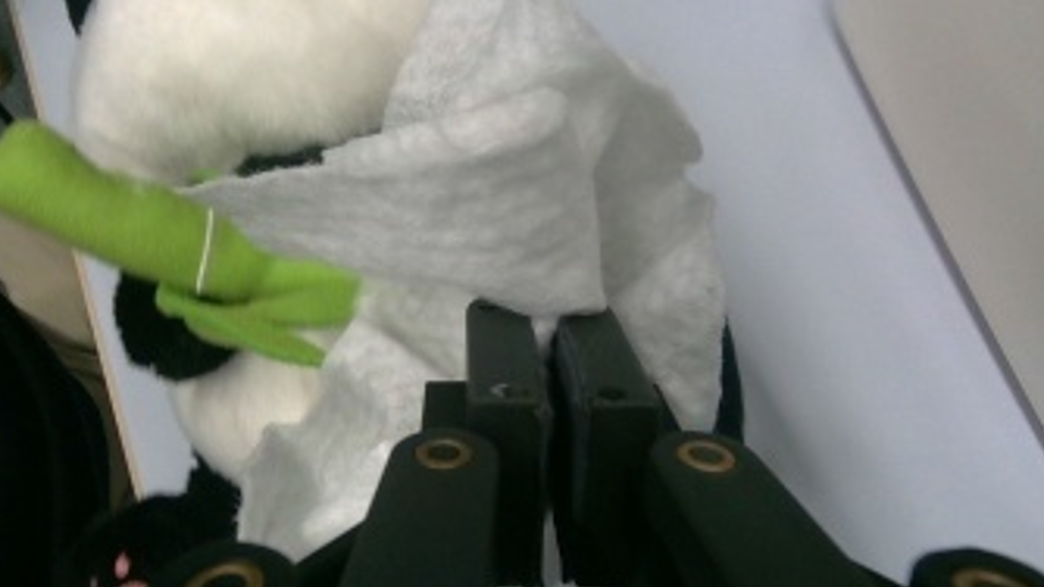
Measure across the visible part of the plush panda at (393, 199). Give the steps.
True size ≈ 11.2 cm
Endpoints: (125, 272), (683, 122)
Size in pixels = √((683 − 125)² + (272 − 122)²) = 578 px
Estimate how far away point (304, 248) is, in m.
0.120
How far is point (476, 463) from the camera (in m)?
0.069
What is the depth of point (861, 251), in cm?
23.5
